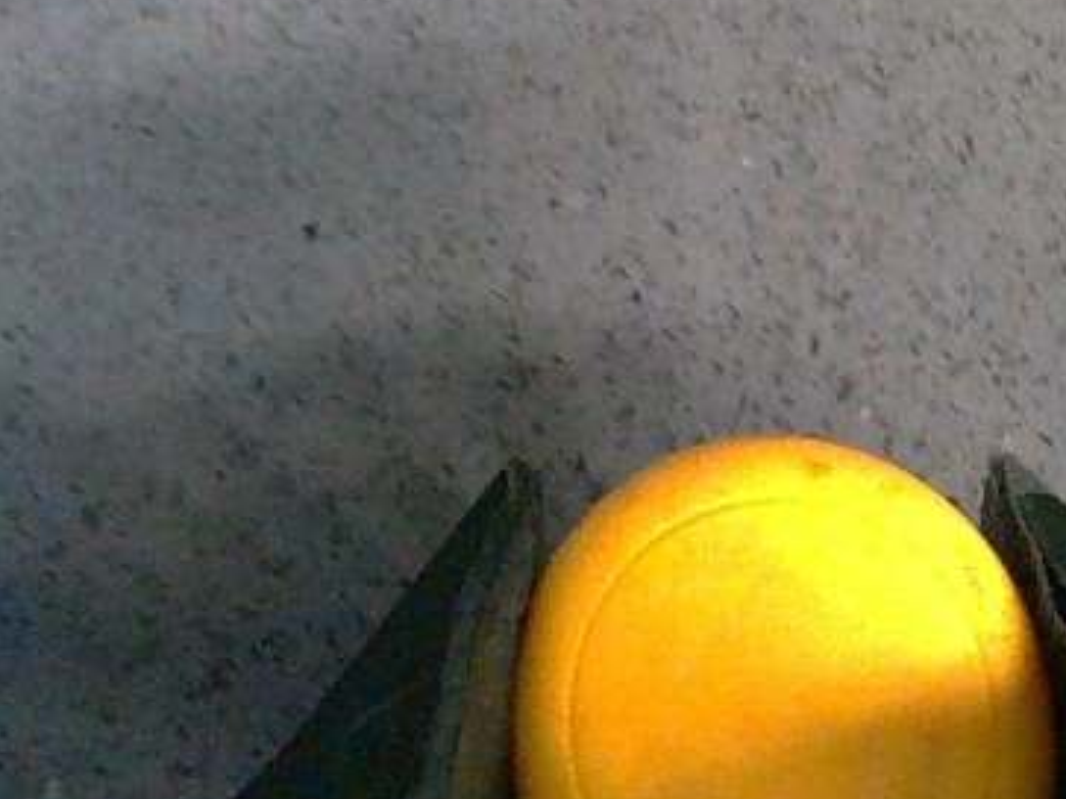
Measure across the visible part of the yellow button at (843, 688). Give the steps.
Physical size ≈ 3.6 cm
Edge pixels: (518, 688), (1043, 688)
Apparent size = 1043 - 518 = 525 px
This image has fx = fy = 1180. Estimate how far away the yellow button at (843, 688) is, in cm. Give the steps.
Distance = focal length * physical size / apparent size = 1180 * 3.6 / 525 = 8.1 cm
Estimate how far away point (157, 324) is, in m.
0.192
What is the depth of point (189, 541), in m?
0.173
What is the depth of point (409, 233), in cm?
19.8
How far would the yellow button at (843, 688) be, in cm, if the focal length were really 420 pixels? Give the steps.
Distance = focal length * physical size / apparent size = 420 * 3.6 / 525 = 2.9 cm
